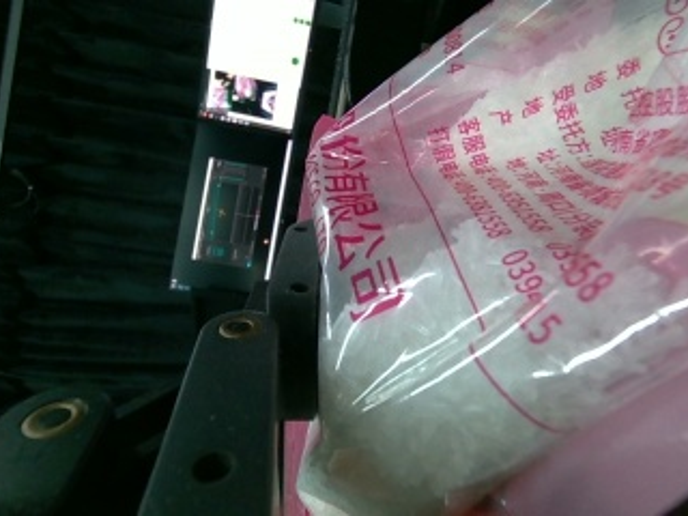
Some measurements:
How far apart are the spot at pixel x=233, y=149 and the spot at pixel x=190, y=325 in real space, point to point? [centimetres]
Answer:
72.4 centimetres
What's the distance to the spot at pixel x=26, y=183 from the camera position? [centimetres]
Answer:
179.5 centimetres
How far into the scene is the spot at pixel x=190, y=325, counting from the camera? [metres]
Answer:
1.878 metres
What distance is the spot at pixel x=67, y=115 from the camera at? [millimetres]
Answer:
1768 millimetres
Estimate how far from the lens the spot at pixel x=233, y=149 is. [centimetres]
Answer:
165.5 centimetres
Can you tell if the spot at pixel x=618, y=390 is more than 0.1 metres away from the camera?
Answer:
no
